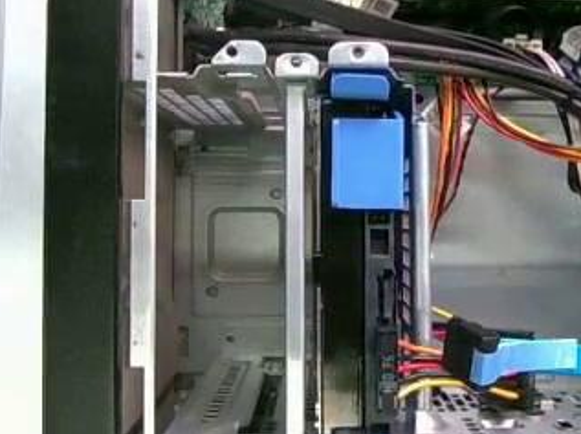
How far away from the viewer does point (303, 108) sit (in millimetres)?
211

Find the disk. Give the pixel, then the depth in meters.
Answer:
(365, 227), 0.212 meters

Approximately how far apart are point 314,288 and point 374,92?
6.0cm

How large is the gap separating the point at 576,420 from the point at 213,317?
17.5 centimetres

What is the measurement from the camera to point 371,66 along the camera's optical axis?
206 millimetres

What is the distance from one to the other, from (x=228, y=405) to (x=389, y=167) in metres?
0.12

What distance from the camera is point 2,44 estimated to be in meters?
0.37

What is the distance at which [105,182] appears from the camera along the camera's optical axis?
0.19m

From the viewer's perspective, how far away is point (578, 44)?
1.071ft

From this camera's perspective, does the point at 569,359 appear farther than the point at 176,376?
No

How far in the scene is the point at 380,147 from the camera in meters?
0.21

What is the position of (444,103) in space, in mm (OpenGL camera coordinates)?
(63, 46, -290)

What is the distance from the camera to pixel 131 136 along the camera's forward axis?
7.83 inches

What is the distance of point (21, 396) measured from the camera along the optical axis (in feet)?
1.23

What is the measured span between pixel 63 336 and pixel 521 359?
0.382ft

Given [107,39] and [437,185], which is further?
[437,185]

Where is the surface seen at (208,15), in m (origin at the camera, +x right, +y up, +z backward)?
(-0.039, 0.097, -0.349)

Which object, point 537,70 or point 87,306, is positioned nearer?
point 87,306
